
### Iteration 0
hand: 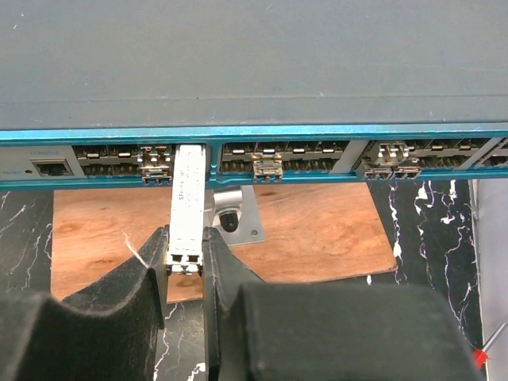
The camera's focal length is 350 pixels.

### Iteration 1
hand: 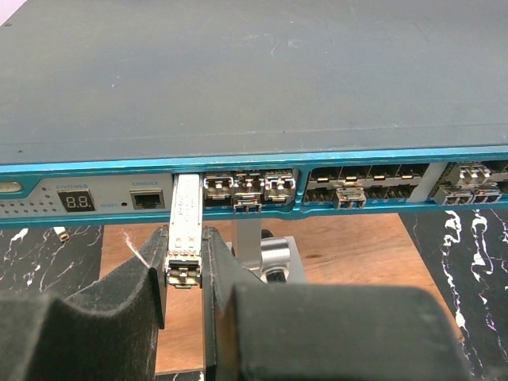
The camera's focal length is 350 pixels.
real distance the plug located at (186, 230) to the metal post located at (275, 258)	28.7 cm

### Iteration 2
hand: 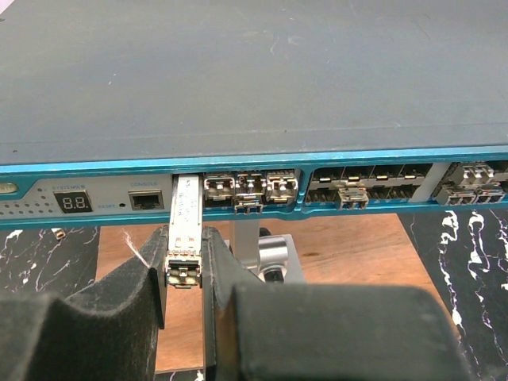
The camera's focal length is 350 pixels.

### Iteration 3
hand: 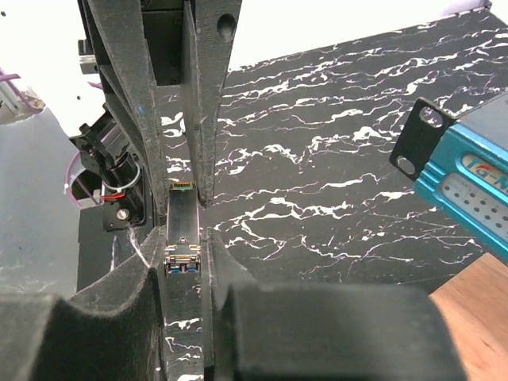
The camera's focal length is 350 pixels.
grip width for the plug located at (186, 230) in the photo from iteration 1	1.3 cm
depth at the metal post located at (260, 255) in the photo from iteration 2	39.5 cm
